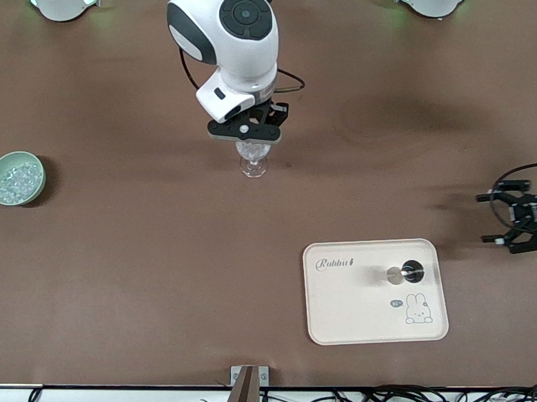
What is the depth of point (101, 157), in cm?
114.8
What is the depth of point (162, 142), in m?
1.161
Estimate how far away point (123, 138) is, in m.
1.169
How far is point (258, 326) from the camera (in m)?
1.003
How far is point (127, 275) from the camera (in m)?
1.048
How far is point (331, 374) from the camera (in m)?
0.962
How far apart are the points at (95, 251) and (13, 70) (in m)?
0.570
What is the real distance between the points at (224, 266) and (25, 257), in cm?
46.7
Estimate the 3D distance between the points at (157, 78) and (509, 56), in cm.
95.4
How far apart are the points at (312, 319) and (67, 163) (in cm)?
70.3
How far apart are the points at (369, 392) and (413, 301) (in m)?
0.215
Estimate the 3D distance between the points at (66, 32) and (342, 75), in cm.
78.3
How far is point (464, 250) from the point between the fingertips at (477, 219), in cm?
14.3
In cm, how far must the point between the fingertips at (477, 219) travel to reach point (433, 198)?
15.8
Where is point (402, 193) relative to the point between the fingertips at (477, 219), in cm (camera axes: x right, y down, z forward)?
-10.0, -4.0, 15.9
